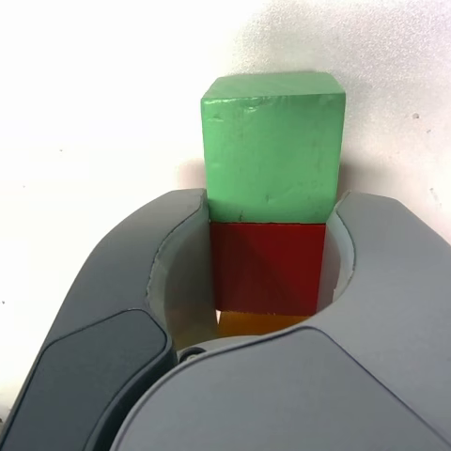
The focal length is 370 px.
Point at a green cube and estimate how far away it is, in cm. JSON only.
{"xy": [273, 145], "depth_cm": 10.1}
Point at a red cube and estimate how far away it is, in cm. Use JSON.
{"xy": [266, 269], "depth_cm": 11.9}
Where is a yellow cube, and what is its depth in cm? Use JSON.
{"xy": [258, 322], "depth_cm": 13.0}
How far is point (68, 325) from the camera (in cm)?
7.5
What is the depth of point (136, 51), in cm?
15.2
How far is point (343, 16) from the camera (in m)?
0.135
